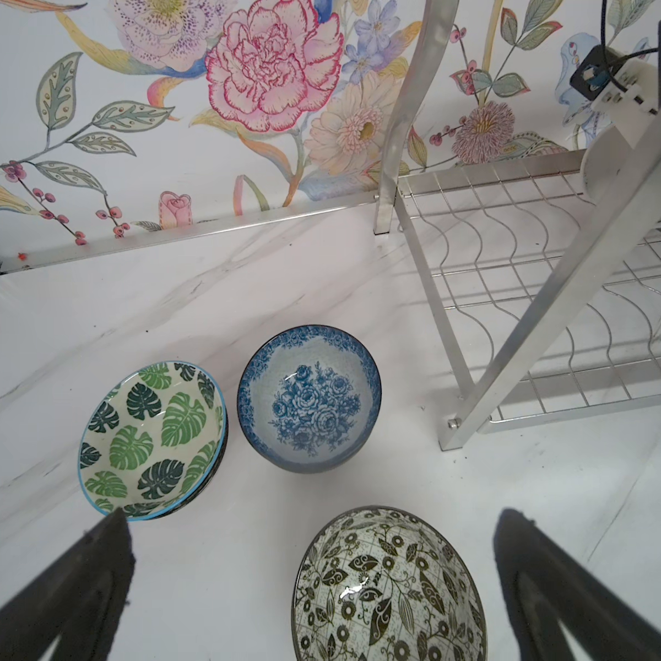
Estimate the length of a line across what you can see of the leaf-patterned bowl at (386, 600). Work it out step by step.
Physical size ≈ 11.1 cm
Opposite edges: (296, 583), (473, 583)
Apparent size = 473 - 296 = 177 px
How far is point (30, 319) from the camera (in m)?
0.44
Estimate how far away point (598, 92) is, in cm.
31.8
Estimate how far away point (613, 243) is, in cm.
13.7
